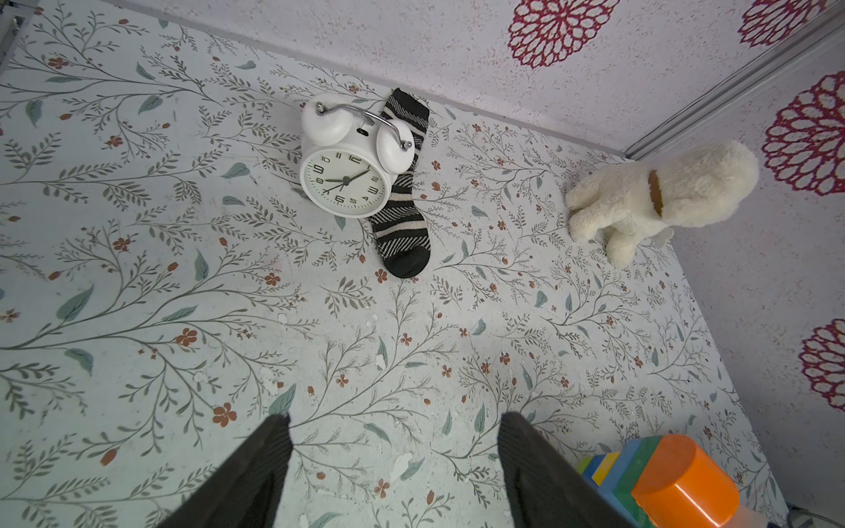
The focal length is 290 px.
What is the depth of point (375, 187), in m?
0.335
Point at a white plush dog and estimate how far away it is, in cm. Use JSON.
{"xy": [635, 196], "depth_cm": 48.3}
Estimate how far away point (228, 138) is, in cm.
35.9
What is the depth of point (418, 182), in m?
0.448
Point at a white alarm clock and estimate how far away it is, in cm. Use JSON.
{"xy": [356, 145], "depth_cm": 28.6}
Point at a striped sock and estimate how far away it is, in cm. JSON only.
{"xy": [400, 229], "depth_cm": 39.1}
